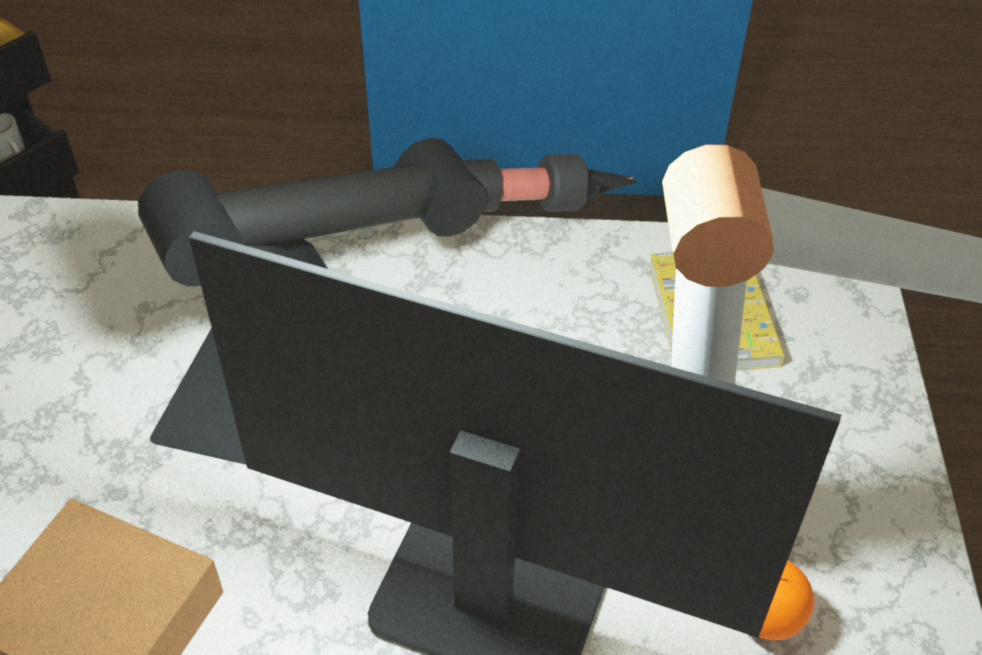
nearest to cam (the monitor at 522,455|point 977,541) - The monitor at 522,455.
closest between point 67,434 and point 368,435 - Point 368,435.
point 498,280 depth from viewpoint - 154 cm.
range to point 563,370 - 92 cm.
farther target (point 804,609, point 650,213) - Point 650,213.
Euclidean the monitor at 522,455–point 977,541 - 136 cm.
